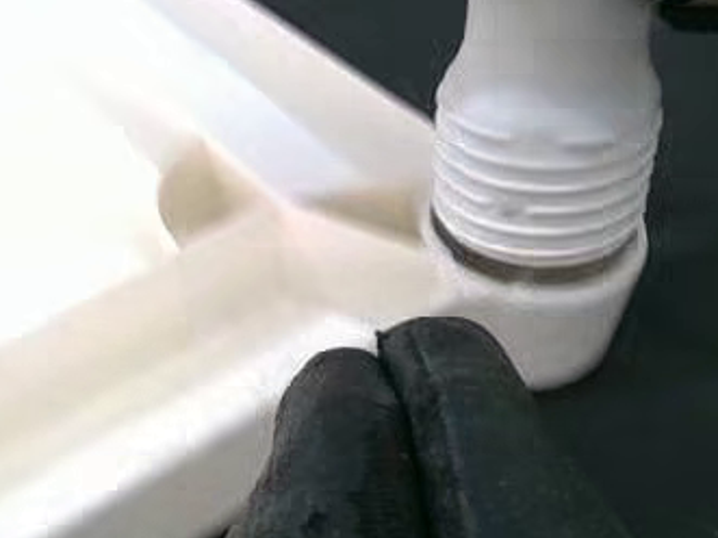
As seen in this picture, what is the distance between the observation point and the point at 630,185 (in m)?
0.190

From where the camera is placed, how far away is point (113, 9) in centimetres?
31.4

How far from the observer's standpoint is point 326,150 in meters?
0.257

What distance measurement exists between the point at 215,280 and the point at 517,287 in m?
0.068

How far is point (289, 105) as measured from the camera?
0.894ft

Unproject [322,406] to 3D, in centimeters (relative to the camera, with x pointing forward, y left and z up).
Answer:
(7.8, 0.3, -1.2)

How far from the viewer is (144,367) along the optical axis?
18.8cm

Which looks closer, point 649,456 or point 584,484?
point 584,484

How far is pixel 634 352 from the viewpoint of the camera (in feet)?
0.729

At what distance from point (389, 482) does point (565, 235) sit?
13.2 cm

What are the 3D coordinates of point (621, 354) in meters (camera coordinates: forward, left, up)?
(0.222, -0.065, -0.022)

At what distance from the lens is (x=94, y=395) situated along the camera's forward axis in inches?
7.15

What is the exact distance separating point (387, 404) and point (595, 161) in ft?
0.386

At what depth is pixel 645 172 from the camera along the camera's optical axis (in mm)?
194

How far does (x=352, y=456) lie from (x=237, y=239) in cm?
13.3

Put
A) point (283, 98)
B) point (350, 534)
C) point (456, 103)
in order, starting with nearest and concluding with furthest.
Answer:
point (350, 534)
point (456, 103)
point (283, 98)

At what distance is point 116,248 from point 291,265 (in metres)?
0.052

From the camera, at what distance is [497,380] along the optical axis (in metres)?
0.080

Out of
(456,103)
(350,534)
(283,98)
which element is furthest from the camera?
(283,98)

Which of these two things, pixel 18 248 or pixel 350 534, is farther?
pixel 18 248

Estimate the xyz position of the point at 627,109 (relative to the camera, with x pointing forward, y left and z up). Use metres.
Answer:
(0.179, -0.054, 0.032)

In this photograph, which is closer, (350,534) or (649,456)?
(350,534)
